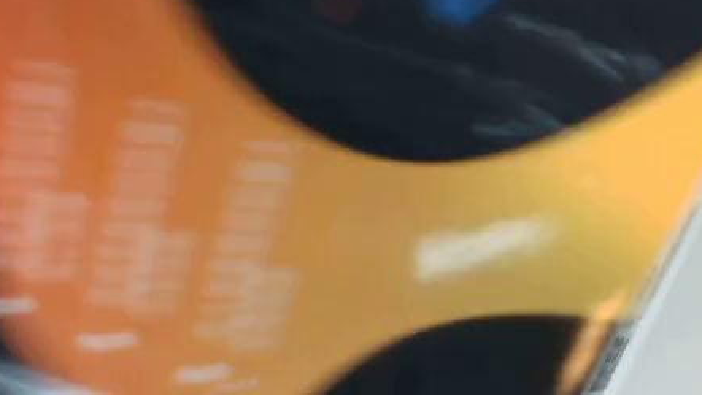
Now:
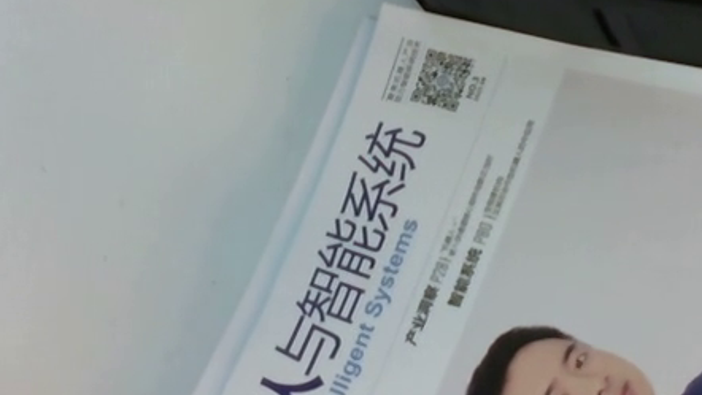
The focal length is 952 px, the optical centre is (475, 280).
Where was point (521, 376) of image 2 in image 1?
out of view
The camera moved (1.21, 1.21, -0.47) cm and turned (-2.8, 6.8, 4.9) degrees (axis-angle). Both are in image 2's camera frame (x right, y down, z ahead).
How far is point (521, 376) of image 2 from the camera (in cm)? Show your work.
Same point in image 1: out of view, so can't triangulate
Depth by eye: about 32.6 cm
